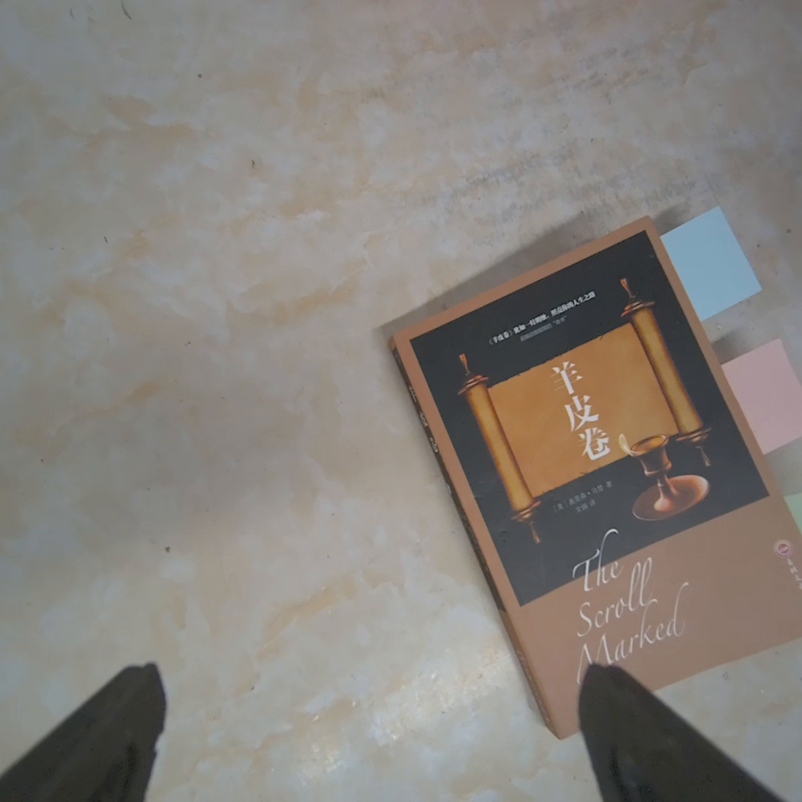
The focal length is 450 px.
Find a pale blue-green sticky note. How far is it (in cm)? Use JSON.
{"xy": [719, 279], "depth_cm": 24.3}
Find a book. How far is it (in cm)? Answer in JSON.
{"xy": [634, 536], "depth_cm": 21.6}
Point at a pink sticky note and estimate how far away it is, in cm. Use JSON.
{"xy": [777, 408], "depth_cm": 25.9}
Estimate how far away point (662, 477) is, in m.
0.216
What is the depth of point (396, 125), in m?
0.256
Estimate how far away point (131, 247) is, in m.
0.232
